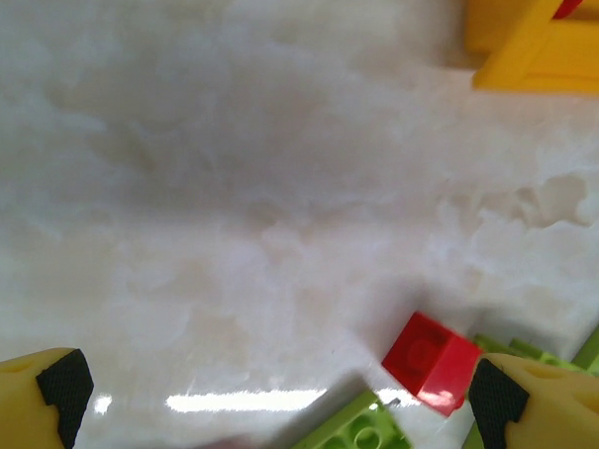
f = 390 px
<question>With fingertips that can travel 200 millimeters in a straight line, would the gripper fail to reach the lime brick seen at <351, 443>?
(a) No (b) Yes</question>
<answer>(a)</answer>
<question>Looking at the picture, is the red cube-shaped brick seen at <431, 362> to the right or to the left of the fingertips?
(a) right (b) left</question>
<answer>(a)</answer>
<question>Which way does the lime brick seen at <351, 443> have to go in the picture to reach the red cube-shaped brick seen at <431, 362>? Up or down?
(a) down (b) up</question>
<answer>(b)</answer>
